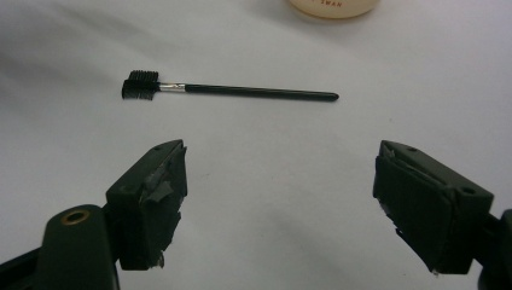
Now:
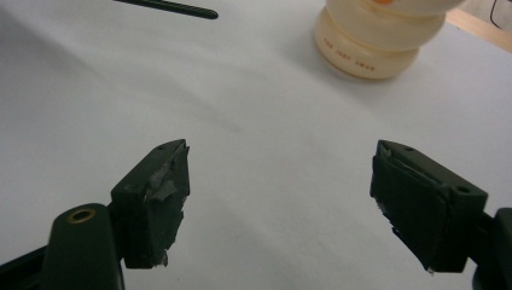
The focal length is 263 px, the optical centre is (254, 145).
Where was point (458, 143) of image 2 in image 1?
[442, 66]
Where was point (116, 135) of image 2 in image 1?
[89, 102]
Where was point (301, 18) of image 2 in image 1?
out of view
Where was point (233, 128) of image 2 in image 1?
[201, 82]
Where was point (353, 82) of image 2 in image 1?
[324, 25]
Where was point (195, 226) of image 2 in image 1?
hidden
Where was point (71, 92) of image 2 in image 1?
[47, 71]
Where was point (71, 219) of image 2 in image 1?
on the gripper
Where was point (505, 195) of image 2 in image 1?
[497, 110]
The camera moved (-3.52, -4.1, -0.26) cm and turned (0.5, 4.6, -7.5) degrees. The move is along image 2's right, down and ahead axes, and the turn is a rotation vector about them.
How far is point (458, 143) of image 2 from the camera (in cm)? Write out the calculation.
In image 1: (442, 66)
Lens distortion: small
Corrected for the turn = (442, 66) rotated by (-0.5, -4.6, 7.5) degrees = (419, 95)
Parallax in y = 95 - 143 = -48 px
Pixels from centre = 95 - 145 = -50 px
Depth = (focal length * move down - pixels from centre * move ahead) / parallax = (263 * (-4.1) - (-50) * (-0.26)) / (-48) = (-1078.3 - 13) / (-48) = -1091.3 / (-48) = 22.7 cm
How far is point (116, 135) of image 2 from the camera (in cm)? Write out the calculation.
In image 1: (89, 102)
Lens distortion: small
Corrected for the turn = (89, 102) rotated by (-0.5, -4.6, 7.5) degrees = (66, 78)
Parallax in y = 78 - 135 = -57 px
Pixels from centre = 78 - 145 = -67 px
Depth = (focal length * move down - pixels from centre * move ahead) / parallax = (263 * (-4.1) - (-67) * (-0.26)) / (-57) = (-1078.3 - 17.42) / (-57) = -1095.72 / (-57) = 19.2 cm
